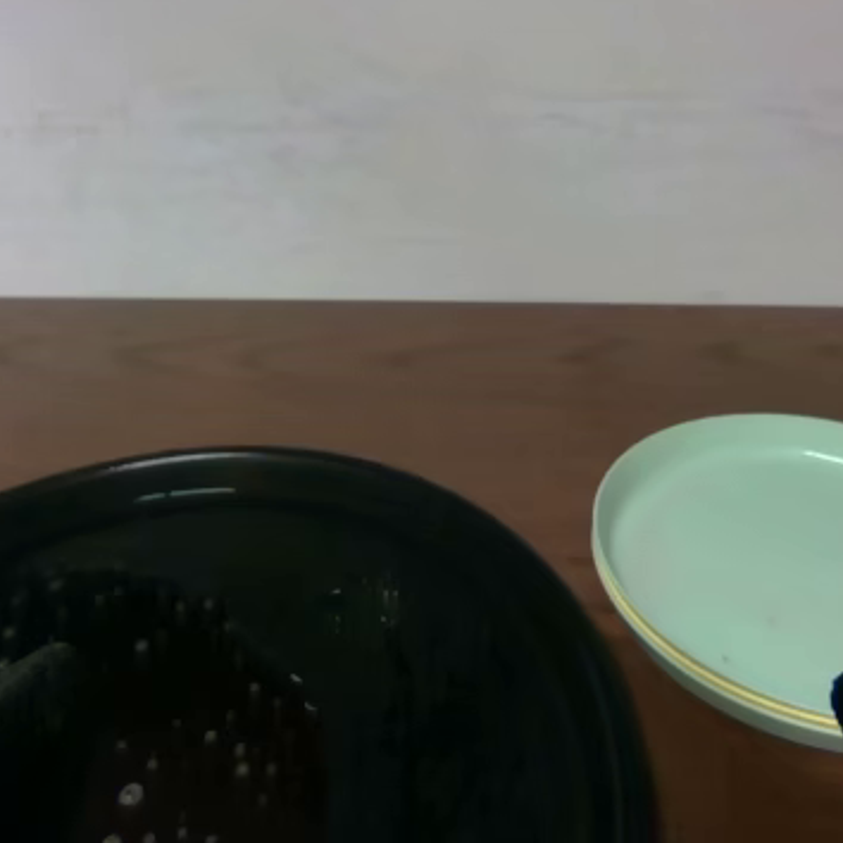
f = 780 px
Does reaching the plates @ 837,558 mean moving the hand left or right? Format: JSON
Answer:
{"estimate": "right"}
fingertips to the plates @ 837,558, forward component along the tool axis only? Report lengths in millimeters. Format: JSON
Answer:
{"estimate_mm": 212}
